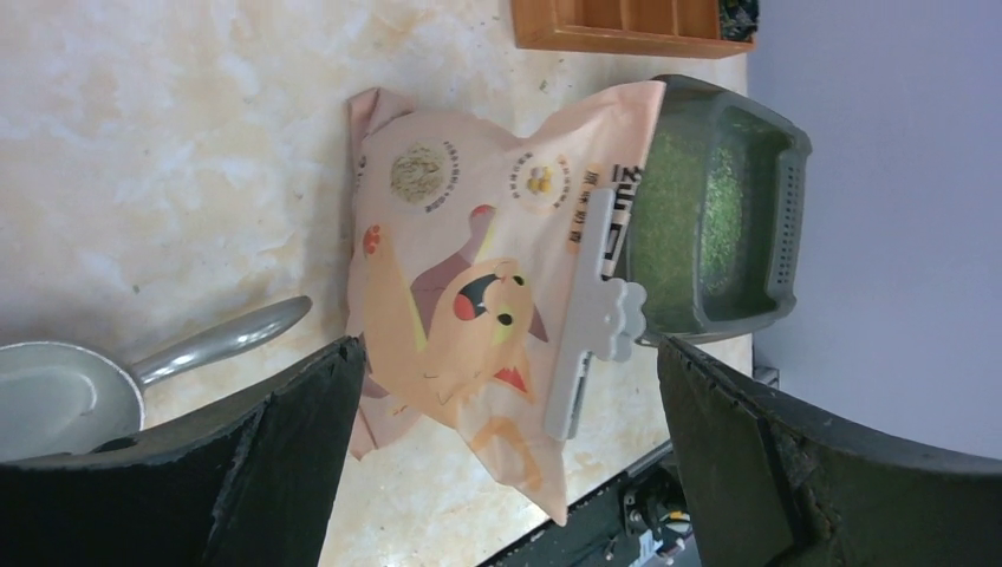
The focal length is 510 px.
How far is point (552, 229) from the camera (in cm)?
30.9
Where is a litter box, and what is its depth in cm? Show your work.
Pixel: (683, 254)
Endpoints: (701, 339), (726, 90)
Size in pixels = √((726 − 701)² + (339 − 90)²) = 250 px
Actual size ≈ 22.0 cm
Depth = focal length × actual size / size in pixels = 510 × 22.0 / 250 = 44.9 cm
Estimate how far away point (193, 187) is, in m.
0.295
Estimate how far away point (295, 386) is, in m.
0.104
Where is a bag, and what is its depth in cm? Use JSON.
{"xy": [470, 194], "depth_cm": 29.5}
